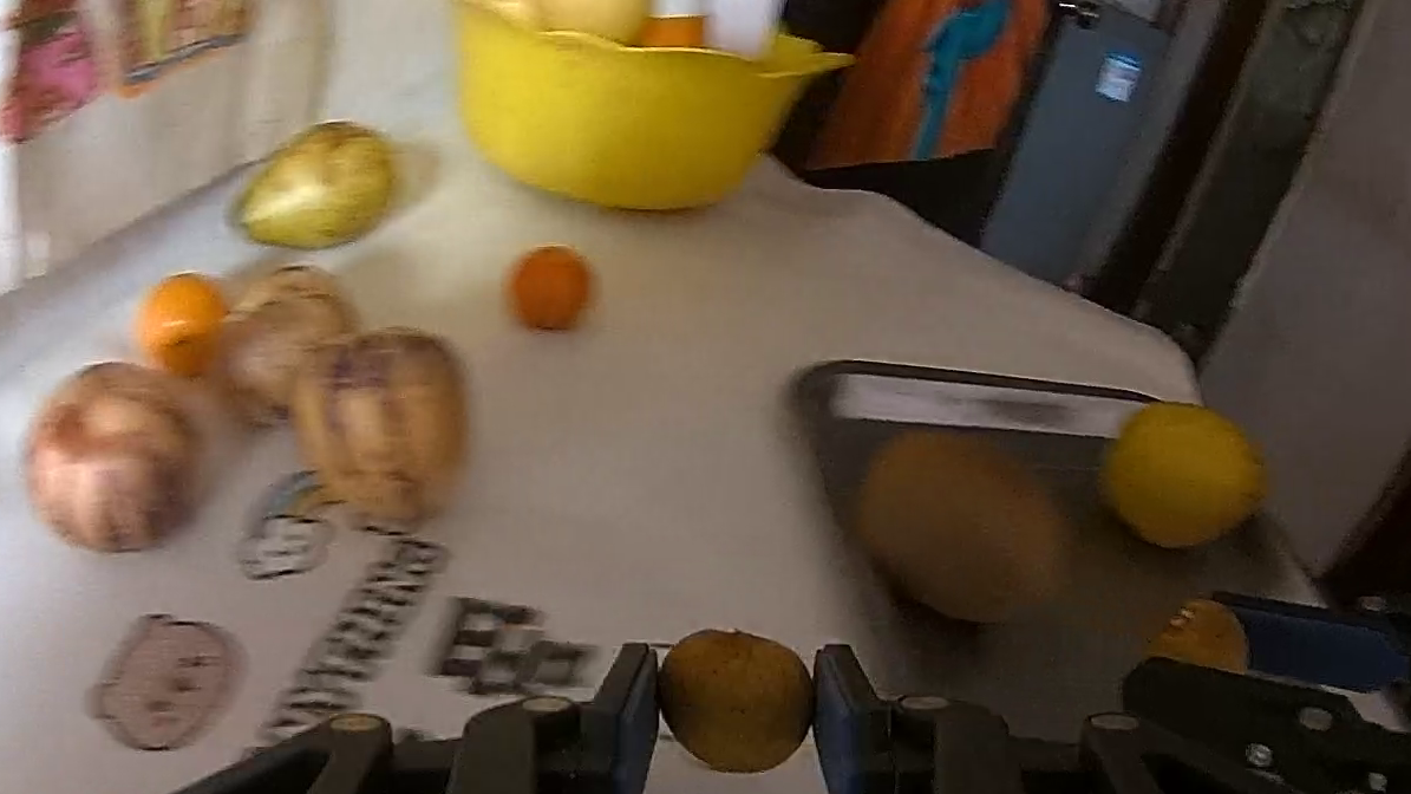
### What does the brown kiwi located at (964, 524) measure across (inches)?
It measures about 2.6 in.

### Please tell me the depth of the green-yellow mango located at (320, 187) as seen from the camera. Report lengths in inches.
I'd estimate 12.1 in.

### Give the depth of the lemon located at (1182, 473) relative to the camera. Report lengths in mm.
The camera is 284 mm from the lemon located at (1182, 473).

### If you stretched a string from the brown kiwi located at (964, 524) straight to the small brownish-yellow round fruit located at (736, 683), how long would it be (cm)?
I'd say 11.7 cm.

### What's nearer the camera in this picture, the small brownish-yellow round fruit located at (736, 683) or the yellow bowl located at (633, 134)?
The small brownish-yellow round fruit.

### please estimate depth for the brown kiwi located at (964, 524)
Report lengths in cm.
23.9 cm.

